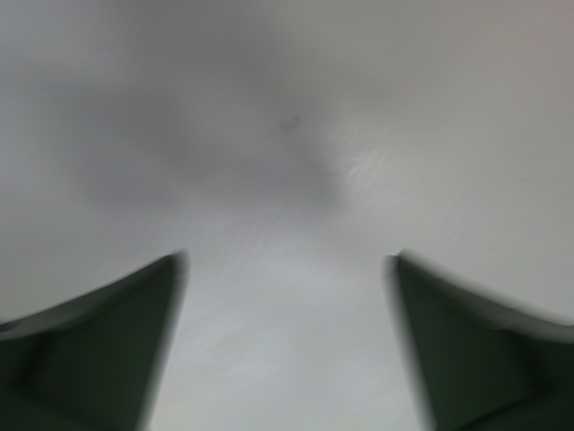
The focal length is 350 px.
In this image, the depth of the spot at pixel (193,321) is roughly 20.4 cm.
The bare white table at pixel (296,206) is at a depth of 18.3 cm.
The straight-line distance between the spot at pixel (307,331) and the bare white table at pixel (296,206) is 8.3 cm.
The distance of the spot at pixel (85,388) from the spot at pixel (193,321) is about 12.5 cm.
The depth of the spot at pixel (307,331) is 21.6 cm.
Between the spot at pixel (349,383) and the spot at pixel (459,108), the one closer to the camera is the spot at pixel (459,108).
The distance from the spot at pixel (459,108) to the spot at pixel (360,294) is 11.4 cm.
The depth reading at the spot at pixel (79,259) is 18.1 cm.
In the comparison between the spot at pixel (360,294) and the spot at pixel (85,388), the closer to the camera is the spot at pixel (85,388).
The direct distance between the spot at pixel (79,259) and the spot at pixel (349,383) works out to 18.4 cm.
